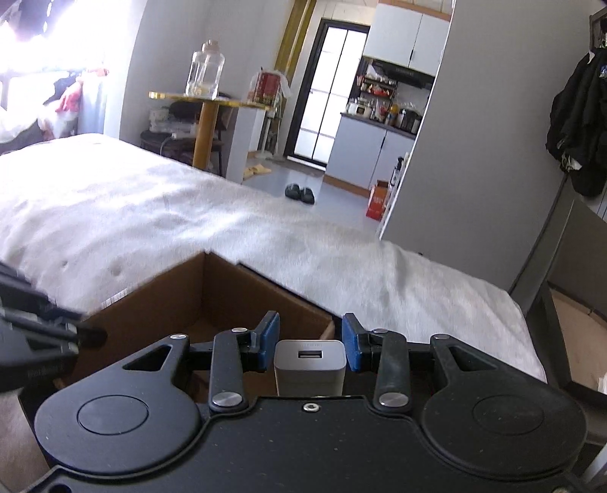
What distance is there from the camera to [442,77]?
1.16 metres

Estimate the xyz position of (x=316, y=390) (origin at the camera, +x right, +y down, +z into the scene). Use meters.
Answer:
(0.002, 0.063, 0.116)

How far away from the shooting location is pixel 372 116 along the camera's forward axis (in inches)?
97.35

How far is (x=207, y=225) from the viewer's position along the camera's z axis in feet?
1.78

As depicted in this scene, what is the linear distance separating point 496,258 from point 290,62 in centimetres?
289.4

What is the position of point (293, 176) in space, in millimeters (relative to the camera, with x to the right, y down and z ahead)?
(-180, -717, 2723)

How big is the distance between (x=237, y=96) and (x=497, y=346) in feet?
6.03

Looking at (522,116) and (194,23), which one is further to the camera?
(194,23)

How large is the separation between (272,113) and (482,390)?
328.6cm

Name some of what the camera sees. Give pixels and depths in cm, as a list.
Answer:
- white USB charger [310, 364]: 11.4 cm

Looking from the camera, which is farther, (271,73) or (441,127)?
(441,127)

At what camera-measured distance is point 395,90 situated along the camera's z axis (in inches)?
100.36

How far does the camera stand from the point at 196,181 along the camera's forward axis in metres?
0.74

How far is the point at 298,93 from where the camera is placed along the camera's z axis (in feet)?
9.65

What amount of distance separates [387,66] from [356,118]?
67.4 cm

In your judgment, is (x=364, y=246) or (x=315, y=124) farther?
(x=315, y=124)

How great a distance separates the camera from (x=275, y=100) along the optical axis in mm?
1047

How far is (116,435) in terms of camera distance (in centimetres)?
3.6
